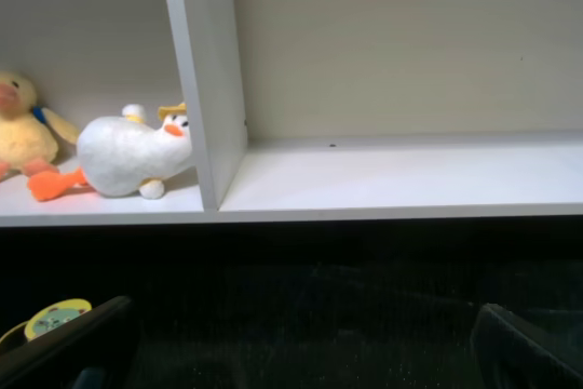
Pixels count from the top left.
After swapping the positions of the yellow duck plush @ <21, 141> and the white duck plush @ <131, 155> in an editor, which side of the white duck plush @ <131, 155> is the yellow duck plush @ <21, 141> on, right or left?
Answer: Right
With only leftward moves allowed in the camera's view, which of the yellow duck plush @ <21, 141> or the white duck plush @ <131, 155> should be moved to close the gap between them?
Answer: The white duck plush
